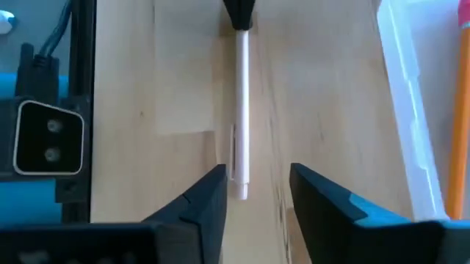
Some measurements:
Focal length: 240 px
gripper lateral delta to the orange pencil: Right by 123mm
gripper line to the orange pencil, vertical (wrist cam): Down by 29mm
tool tip to the orange pencil along axis: 28mm
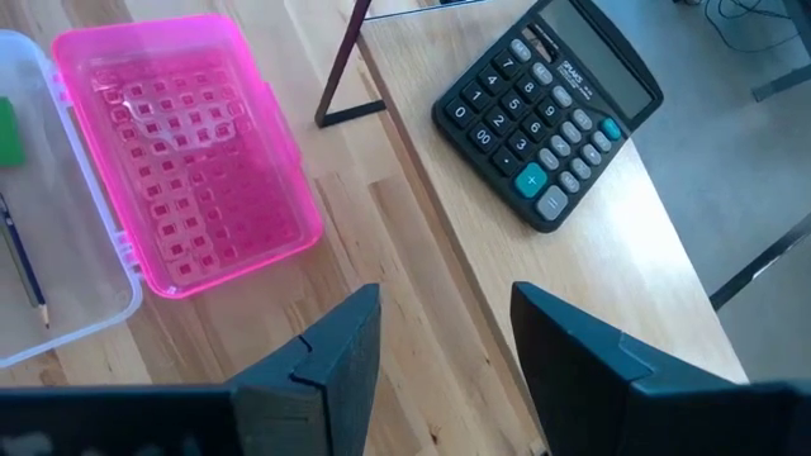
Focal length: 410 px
gripper lateral delta to the lid at pixel (77, 251): Left by 258mm
tool tip to the lid at pixel (77, 251) along axis: 179mm
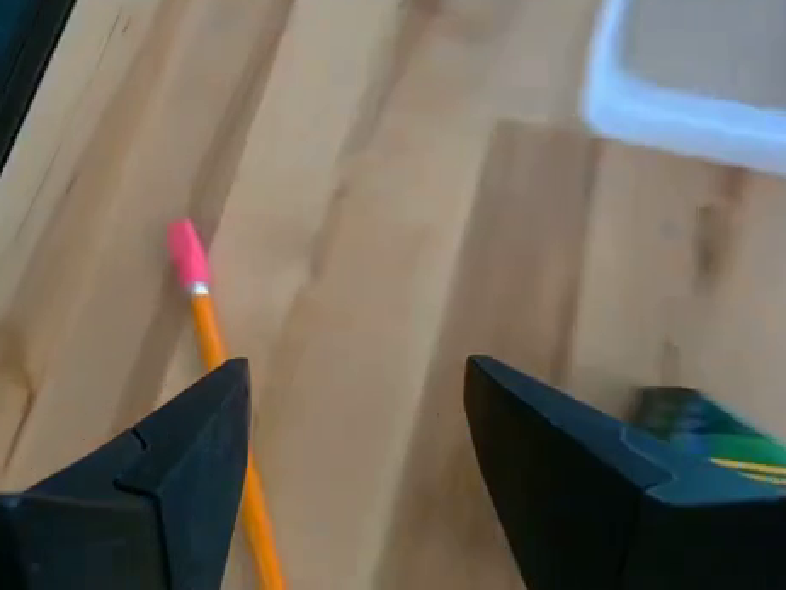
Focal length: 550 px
gripper lateral delta to the orange pencil: Left by 57mm
tool tip to the orange pencil along axis: 102mm
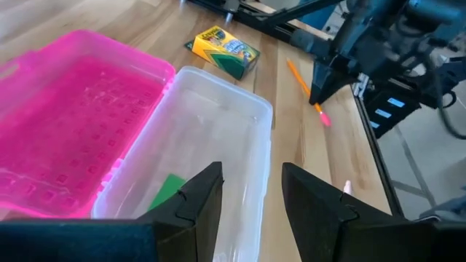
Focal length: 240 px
gripper lateral delta to the orange pencil: Right by 145mm
tool tip to the orange pencil along axis: 300mm
